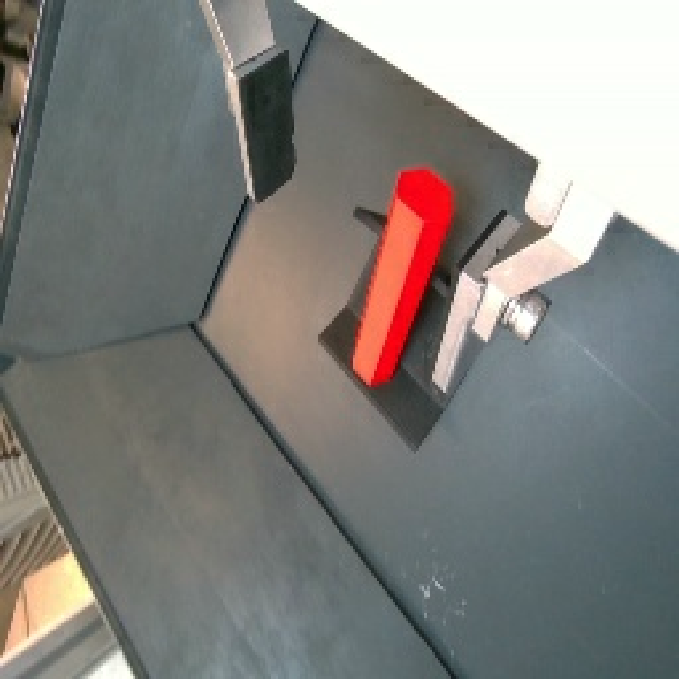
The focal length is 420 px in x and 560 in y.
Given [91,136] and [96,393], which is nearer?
[91,136]

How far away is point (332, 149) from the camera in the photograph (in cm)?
41.1

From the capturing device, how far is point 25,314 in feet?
1.560

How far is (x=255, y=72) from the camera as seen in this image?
0.136 m

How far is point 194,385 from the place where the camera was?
49.1 centimetres

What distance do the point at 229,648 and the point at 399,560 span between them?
0.175 metres

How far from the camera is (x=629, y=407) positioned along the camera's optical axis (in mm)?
309

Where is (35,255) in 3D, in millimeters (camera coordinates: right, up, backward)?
(-327, 69, -452)

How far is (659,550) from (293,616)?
310mm

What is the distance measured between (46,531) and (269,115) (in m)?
1.249

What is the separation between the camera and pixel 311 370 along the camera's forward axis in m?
0.444

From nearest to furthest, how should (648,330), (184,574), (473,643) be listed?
(648,330)
(473,643)
(184,574)

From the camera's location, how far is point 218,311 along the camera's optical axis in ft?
1.648

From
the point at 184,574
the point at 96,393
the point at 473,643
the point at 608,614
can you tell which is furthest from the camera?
the point at 96,393

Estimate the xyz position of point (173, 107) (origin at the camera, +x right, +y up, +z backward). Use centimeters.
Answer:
(-16.0, 17.6, -41.5)

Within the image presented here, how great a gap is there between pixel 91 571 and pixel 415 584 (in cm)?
32.9

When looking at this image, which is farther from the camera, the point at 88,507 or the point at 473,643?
the point at 88,507

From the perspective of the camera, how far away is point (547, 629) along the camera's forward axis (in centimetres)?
34.9

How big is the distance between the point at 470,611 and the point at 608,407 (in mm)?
184

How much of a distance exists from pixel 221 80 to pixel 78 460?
344 millimetres

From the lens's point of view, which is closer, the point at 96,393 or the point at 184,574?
the point at 184,574

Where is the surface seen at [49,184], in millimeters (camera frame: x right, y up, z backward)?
(-294, 121, -426)

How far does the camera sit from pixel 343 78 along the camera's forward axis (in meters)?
0.399
